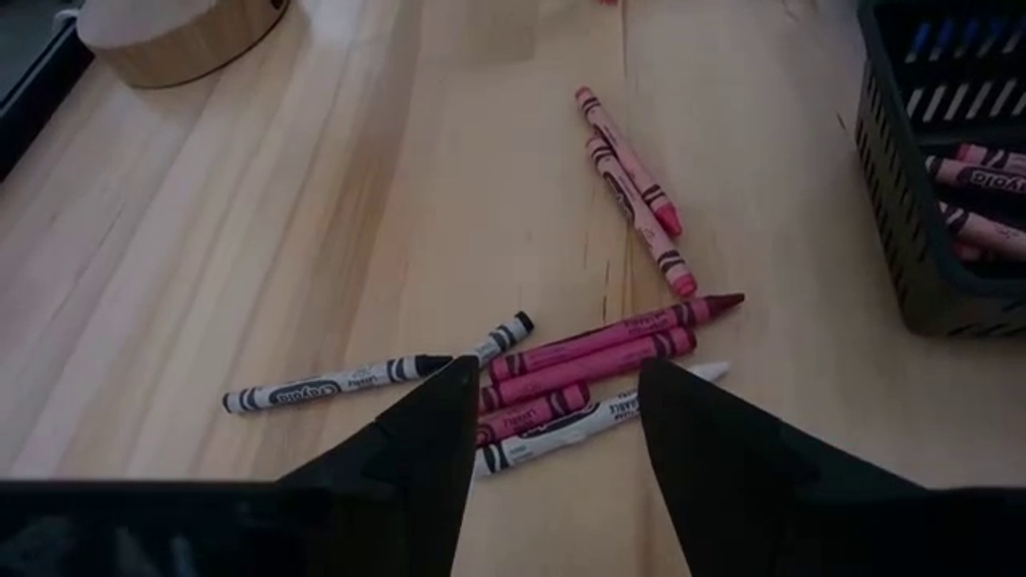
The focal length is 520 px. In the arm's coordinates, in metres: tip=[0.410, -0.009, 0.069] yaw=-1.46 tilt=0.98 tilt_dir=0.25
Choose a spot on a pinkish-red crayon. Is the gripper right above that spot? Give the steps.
Pinkish-red crayon: at (664, 345)
Going straight down, the gripper lands at: (593, 474)
Error right in the image ≈ 0.028 m
Error up in the image ≈ 0.038 m
Image right, in the arm's axes = (cos(yaw), sin(yaw)) = (cos(-1.46), sin(-1.46)) = (0.111, -0.994)
Image up, in the arm's axes = (-sin(yaw), cos(yaw)) = (0.994, 0.111)
Move = error right × image right + error up × image up = 0.028 × (0.111, -0.994) + 0.038 × (0.994, 0.111) = (0.041, -0.024) m
New position = tip + move = (0.410, -0.009) + (0.041, -0.024) = (0.451, -0.033) m
Length of the move = √(0.041² + (-0.024)²) = 0.048 m
Lined up (within 0.02 m)? 0.048 ≥ 0.02, so no
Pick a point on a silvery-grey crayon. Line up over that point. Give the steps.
Silvery-grey crayon: at (404, 369)
Going straight down, the gripper lands at: (593, 474)
Error right in the image ≈ -0.064 m
Error up in the image ≈ 0.039 m
Image right, in the arm's axes = (cos(yaw), sin(yaw)) = (cos(-1.46), sin(-1.46)) = (0.111, -0.994)
Image up, in the arm's axes = (-sin(yaw), cos(yaw)) = (0.994, 0.111)
Move = error right × image right + error up × image up = -0.064 × (0.111, -0.994) + 0.039 × (0.994, 0.111) = (0.032, 0.068) m
New position = tip + move = (0.410, -0.009) + (0.032, 0.068) = (0.442, 0.059) m
Length of the move = √(0.032² + 0.068²) = 0.075 m
Lined up already (within 0.02 m)? 0.075 ≥ 0.02, so no
